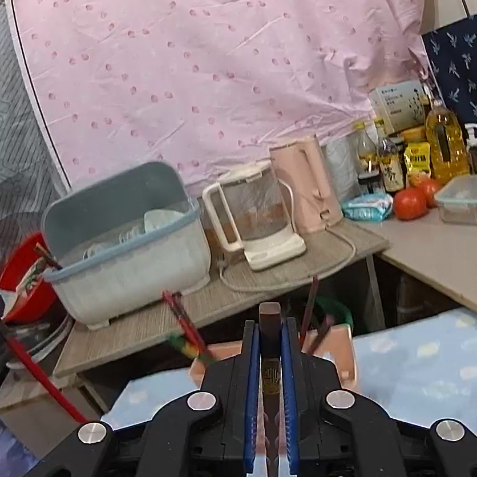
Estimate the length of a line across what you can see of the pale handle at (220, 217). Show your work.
True size: about 17.4 cm
Opposite edges: (208, 186), (234, 252)
Size in the image = sqrt((234 - 208)^2 + (252 - 186)^2) = 71 px
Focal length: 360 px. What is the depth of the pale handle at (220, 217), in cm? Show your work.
Depth = focal length * true size / size in the image = 360 * 17.4 / 71 = 88.2 cm
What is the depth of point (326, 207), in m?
0.920
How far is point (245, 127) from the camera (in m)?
1.002
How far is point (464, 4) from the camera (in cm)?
88.0
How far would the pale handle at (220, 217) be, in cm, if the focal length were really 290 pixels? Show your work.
Depth = focal length * true size / size in the image = 290 * 17.4 / 71 = 71.1 cm
